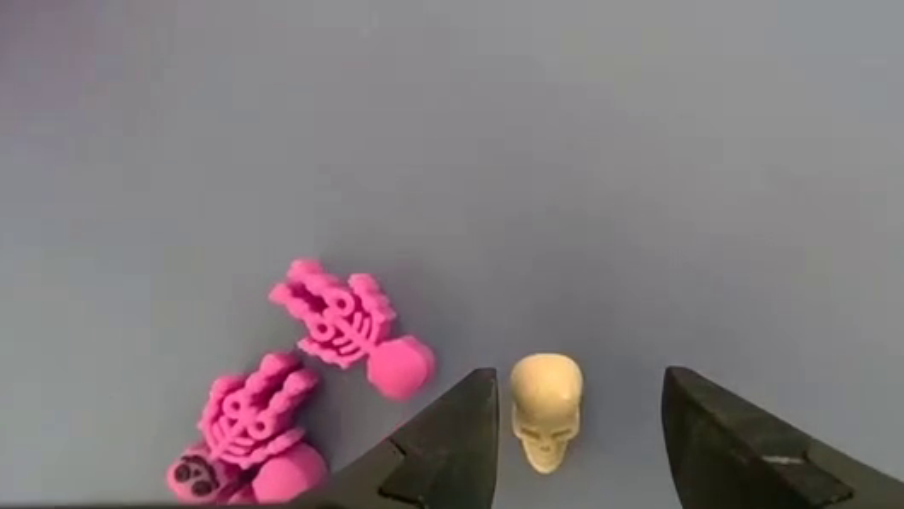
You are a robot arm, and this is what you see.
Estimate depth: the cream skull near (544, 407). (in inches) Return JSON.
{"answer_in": 4.2}

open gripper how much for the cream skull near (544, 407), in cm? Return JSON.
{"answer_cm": 1.4}

